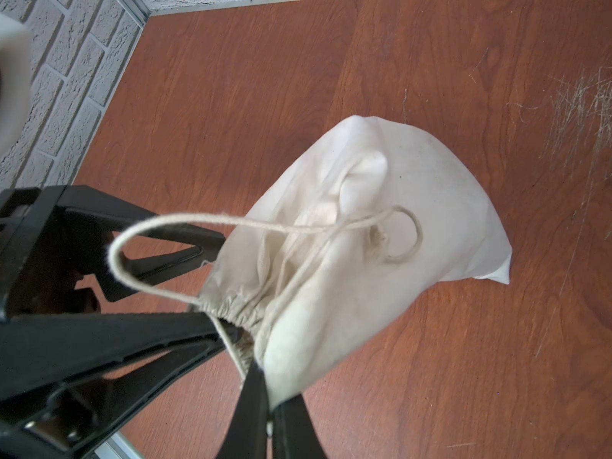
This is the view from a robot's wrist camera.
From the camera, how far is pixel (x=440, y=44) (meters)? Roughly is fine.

Roughly 0.37 meters from the viewpoint.

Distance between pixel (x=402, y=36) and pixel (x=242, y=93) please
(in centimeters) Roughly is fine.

About 26 centimeters, straight-line.

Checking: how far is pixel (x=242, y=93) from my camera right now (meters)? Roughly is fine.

I'd estimate 0.44 meters.

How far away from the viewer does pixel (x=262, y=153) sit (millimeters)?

It's about 395 millimeters away.

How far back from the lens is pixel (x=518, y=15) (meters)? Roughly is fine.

0.35 meters.

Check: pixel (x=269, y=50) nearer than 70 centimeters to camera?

yes

